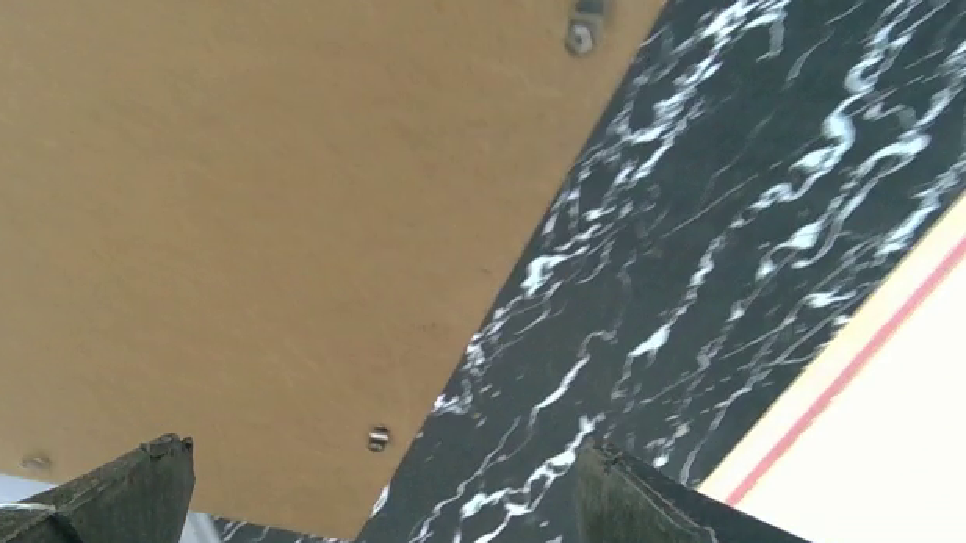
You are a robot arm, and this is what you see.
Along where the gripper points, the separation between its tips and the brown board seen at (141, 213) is 0.092 m.
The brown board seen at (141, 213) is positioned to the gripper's left.
